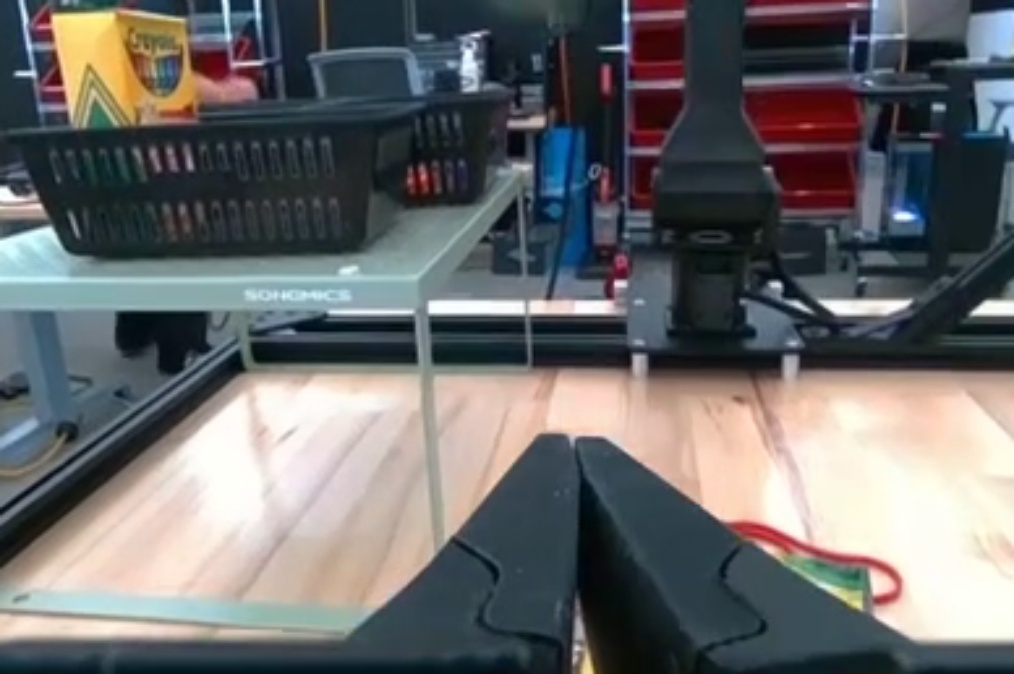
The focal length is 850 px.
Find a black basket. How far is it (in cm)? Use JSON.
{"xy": [273, 178], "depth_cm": 32.9}
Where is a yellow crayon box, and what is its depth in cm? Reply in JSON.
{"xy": [121, 50], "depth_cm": 33.7}
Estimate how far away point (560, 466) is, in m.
0.10
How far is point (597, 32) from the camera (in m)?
3.64
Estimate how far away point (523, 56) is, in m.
3.72
